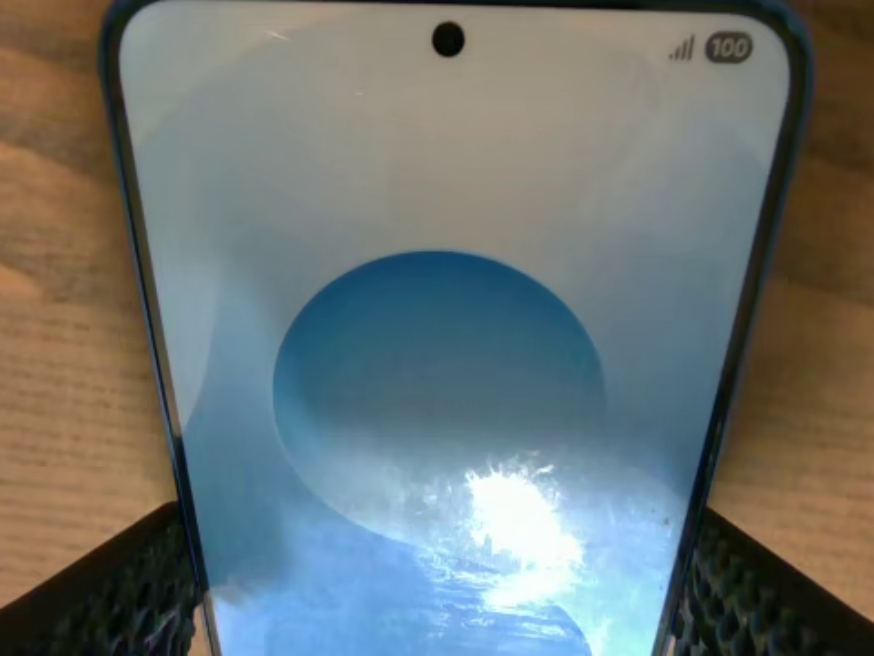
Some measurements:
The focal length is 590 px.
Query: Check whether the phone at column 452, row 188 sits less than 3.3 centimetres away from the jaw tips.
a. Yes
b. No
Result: b
